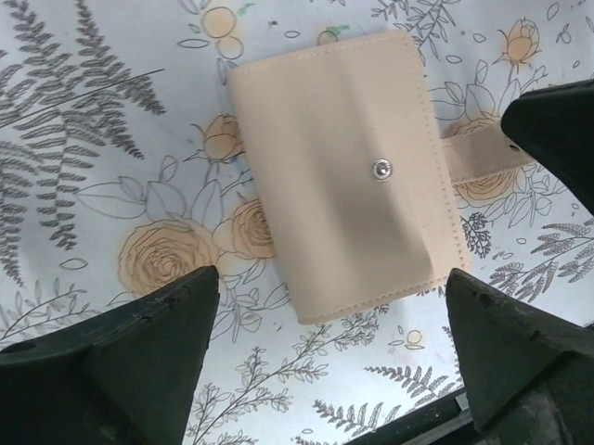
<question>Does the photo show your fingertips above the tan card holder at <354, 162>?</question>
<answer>no</answer>
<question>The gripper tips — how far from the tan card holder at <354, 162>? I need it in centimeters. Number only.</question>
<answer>4.6</answer>
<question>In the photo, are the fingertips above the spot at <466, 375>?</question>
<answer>yes</answer>
